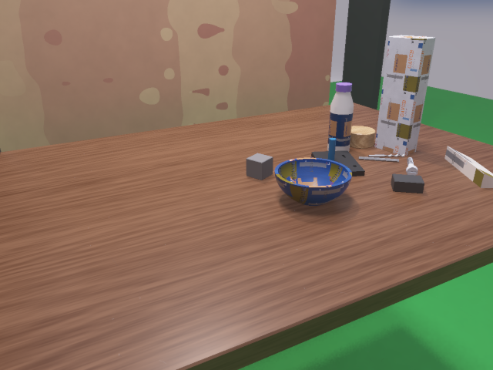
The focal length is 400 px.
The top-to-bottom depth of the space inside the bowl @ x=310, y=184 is 4 cm.
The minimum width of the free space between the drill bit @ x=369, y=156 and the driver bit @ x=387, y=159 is 1 cm.
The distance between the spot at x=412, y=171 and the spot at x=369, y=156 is 10 cm.
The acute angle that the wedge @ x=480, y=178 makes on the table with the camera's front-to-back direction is 1 degree.
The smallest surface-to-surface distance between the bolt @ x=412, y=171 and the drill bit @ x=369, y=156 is 4 cm.
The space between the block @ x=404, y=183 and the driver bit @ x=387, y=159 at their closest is 10 cm.
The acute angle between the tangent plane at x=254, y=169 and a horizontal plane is 90 degrees.
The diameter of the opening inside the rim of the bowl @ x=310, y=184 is 11 cm.
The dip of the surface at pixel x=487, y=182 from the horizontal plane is 90 degrees.
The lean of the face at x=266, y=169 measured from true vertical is 0 degrees.
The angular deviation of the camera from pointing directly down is 65 degrees.
